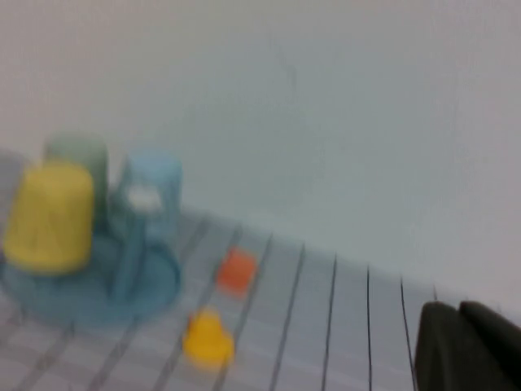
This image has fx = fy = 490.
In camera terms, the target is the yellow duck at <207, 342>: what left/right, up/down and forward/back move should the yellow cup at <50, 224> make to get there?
0.106 m right / 0.106 m down / 0.070 m forward
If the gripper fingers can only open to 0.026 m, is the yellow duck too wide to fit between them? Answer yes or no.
yes
